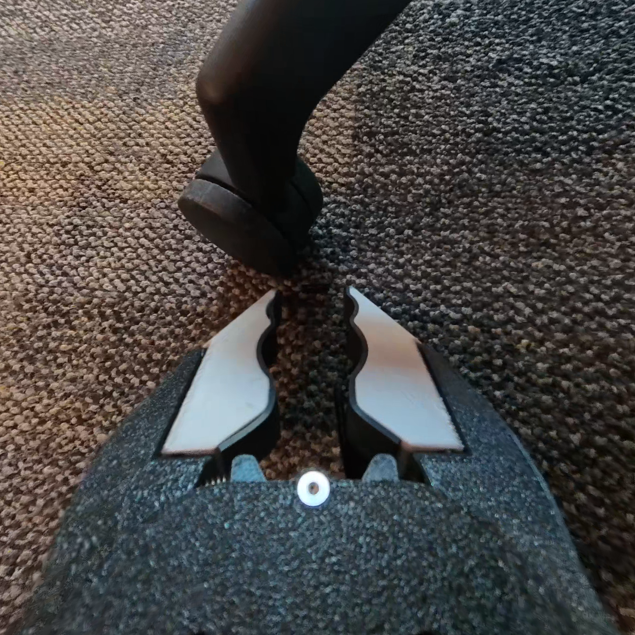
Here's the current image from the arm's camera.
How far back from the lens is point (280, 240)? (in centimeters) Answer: 12.5 cm
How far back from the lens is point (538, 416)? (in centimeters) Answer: 12.5 cm
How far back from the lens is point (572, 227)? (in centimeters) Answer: 14.6 cm
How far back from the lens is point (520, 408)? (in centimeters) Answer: 12.7 cm
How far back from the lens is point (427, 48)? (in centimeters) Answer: 19.3 cm
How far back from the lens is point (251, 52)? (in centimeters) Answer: 6.7 cm
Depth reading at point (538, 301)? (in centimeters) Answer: 13.9 cm
